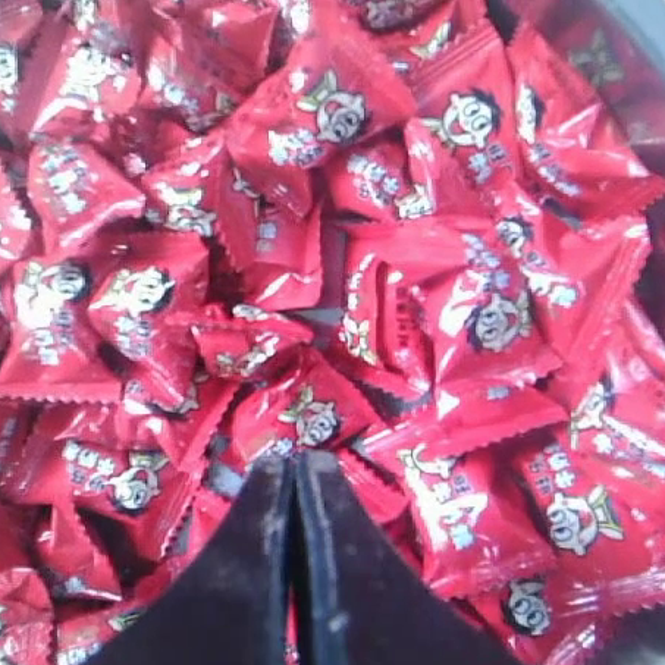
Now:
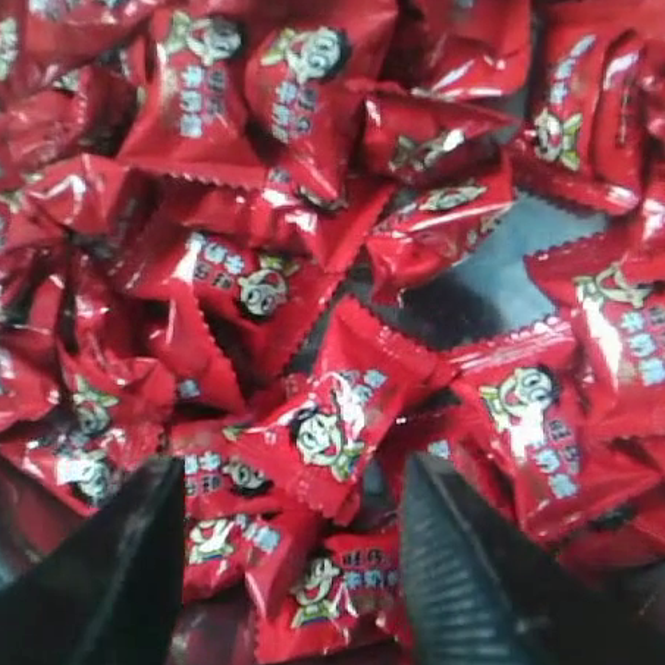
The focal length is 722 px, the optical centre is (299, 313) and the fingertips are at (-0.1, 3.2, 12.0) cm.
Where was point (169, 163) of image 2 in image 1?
[37, 387]
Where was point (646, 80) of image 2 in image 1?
[413, 290]
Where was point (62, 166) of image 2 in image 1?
out of view
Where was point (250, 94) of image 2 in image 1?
[97, 326]
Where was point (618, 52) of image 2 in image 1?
[389, 269]
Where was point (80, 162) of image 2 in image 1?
out of view
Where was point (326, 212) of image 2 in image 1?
[177, 415]
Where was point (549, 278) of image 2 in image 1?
[379, 452]
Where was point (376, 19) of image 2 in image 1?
[191, 259]
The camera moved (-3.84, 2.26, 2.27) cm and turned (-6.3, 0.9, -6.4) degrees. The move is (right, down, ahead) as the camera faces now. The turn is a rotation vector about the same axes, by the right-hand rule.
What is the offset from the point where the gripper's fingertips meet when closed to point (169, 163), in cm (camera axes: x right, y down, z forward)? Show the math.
Same point in image 1: (37, 387)
Lens distortion: small
Corrected for the turn = (37, 387) rotated by (6.3, -0.9, 6.4) degrees = (23, 277)
Parallax in x = 23 − 169 = -146 px
Pixels from centre = 23 − 299 = -276 px
Depth = (focal length × move right − pixels from centre × move ahead) ÷ parallax = (722 × (-3.84) − (-276) × 2.27) ÷ (-146) = (-2772.48 − (-626.52)) ÷ (-146) = -2145.96 ÷ (-146) = 14.7 cm
Right of the camera = (x − centre x) × depth ÷ focal length = (169 − 299) × 14.7 ÷ 722 = -2.6 cm
Down from the camera = (y − centre y) × depth ÷ focal length = (163 − 313) × 14.7 ÷ 722 = -3.1 cm
Offset = (right, down, depth) − fingertips = (-2.6, -3.1, 14.7) − (-0.1, 3.2, 12.0) = (-2.5, -6.3, 2.7) cm
If I closed now, would that point be between the fingertips? no
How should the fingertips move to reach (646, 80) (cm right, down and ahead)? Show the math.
Same point in image 1: (413, 290)
Lens distortion: small
Corrected for the turn = (413, 290) rotated by (6.3, -0.9, 6.4) degrees = (409, 223)
Parallax in x = 409 − 646 = -237 px
Pixels from centre = 409 − 299 = 110 px
Depth = (focal length × move right − pixels from centre × move ahead) ÷ parallax = (722 × (-3.84) − 110 × 2.27) ÷ (-237) = (-2772.48 − 249.7) ÷ (-237) = -3022.18 ÷ (-237) = 12.8 cm
Right of the camera = (x − centre x) × depth ÷ focal length = (646 − 299) × 12.8 ÷ 722 = 6.2 cm
Down from the camera = (y − centre y) × depth ÷ focal length = (80 − 313) × 12.8 ÷ 722 = -4.1 cm
Offset = (right, down, depth) − fingertips = (6.2, -4.1, 12.8) − (-0.1, 3.2, 12.0) = (6.3, -7.3, 0.8) cm
If I closed now, would that point be between the fingertips? no
